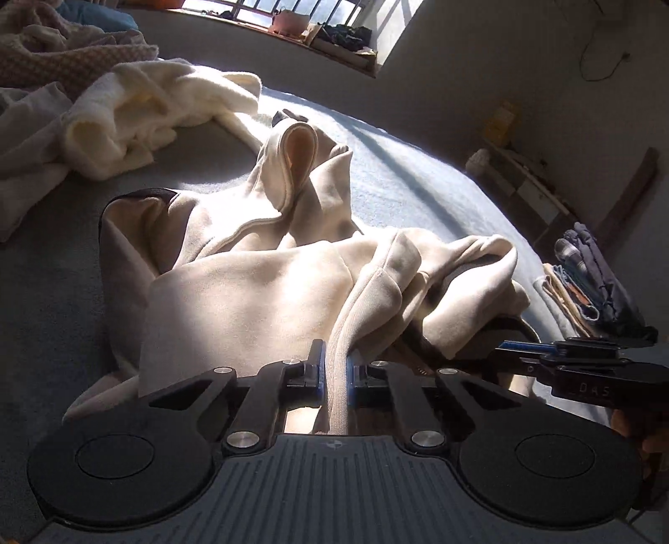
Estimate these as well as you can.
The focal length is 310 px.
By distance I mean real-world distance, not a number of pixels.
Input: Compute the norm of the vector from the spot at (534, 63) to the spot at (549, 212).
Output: The distance is about 104 centimetres.
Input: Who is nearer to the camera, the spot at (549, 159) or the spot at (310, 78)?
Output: I'd say the spot at (310, 78).
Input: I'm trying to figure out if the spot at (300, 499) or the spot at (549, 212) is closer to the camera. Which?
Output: It's the spot at (300, 499).
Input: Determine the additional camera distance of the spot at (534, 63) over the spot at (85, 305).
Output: The gap is 115 centimetres.
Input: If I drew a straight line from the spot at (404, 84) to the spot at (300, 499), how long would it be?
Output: They're about 178 centimetres apart.
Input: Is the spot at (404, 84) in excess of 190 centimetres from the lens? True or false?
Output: False.
